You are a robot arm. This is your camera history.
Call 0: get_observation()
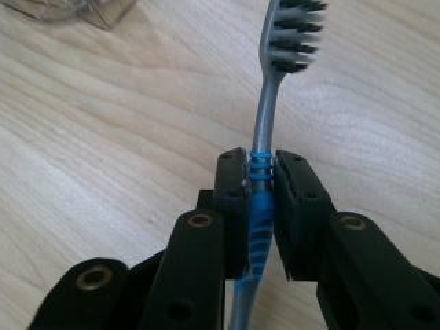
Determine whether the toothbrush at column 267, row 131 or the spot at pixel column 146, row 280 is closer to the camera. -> spot at pixel column 146, row 280
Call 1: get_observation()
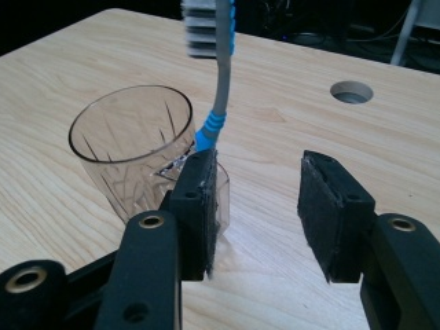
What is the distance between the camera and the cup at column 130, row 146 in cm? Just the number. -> 23.9
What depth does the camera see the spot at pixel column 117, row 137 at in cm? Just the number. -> 22.9
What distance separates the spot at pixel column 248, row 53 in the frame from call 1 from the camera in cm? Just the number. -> 44.9
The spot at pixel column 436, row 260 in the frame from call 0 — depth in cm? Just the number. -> 13.4
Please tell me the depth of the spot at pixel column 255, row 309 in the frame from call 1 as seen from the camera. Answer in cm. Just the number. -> 19.8
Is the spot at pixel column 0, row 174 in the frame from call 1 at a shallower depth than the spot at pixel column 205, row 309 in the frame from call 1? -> No
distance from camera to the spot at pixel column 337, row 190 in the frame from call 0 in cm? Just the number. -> 14.0
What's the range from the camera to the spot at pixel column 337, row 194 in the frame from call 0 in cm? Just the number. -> 14.0
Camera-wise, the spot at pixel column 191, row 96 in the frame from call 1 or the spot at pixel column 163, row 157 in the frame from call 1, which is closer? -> spot at pixel column 163, row 157 in the frame from call 1
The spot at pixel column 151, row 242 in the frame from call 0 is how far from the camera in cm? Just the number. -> 14.5
